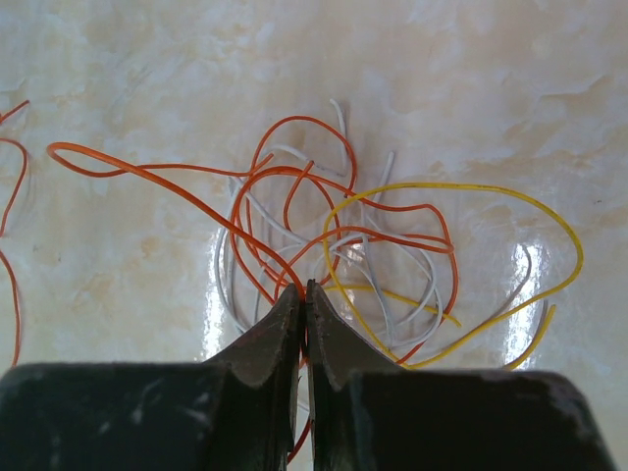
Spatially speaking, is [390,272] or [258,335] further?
[390,272]

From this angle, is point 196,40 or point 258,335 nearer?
point 258,335

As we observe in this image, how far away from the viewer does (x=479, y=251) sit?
0.186 m

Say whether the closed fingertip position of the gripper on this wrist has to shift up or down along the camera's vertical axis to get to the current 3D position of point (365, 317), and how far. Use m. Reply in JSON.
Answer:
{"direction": "down", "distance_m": 0.021}

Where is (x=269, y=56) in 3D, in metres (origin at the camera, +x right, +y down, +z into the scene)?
(-0.025, -0.103, 0.216)

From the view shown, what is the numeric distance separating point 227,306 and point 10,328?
0.178 meters

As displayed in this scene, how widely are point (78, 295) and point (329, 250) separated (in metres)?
0.177

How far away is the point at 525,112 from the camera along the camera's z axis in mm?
180

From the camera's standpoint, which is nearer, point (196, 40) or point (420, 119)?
point (420, 119)

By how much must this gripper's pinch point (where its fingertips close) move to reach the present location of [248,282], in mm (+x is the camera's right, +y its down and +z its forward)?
(-34, 5, 72)

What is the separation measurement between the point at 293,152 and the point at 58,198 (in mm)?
172

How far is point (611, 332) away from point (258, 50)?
0.748ft

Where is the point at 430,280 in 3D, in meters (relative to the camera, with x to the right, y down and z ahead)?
(0.058, 0.021, 0.193)

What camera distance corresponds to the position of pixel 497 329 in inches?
7.25

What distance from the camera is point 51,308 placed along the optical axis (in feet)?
0.865

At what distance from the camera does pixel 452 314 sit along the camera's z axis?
190mm

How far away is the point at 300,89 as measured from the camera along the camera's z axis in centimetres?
21.1

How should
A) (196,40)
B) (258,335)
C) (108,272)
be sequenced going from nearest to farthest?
(258,335)
(196,40)
(108,272)

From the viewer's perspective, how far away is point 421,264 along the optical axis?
0.636 feet

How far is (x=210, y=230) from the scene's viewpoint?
22.8 cm

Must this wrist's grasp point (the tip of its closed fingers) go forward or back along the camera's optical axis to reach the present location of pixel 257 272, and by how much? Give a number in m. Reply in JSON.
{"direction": "forward", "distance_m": 0.071}

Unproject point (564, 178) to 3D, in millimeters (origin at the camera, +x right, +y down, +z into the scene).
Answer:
(116, -28, 175)

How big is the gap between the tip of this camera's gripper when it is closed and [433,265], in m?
0.077

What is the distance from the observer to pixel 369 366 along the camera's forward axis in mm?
74

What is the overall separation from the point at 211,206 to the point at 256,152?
0.042 m

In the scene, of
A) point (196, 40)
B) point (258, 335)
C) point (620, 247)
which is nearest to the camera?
point (258, 335)

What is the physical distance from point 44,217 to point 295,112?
0.633ft
